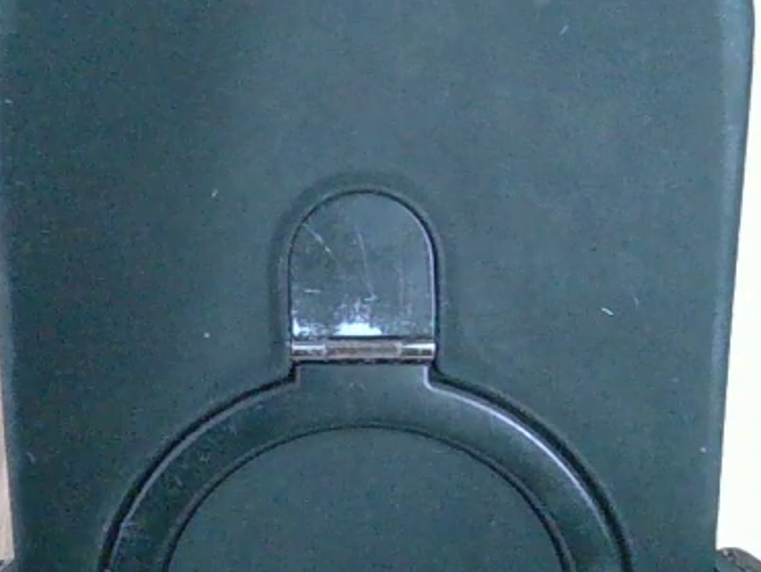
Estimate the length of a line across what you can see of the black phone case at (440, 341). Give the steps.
Actual size ≈ 7.0 cm
Edges: (1, 341), (727, 341)
Size in pixels = 727 − 1 = 726 px
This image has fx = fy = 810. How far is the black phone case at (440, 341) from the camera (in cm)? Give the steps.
Distance = focal length × actual size ÷ size in pixels = 810 × 7.0 ÷ 726 = 7.8 cm
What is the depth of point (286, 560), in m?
0.078
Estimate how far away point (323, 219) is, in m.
0.075
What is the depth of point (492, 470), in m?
0.077
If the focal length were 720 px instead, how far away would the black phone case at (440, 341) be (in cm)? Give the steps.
Distance = focal length × actual size ÷ size in pixels = 720 × 7.0 ÷ 726 = 6.9 cm
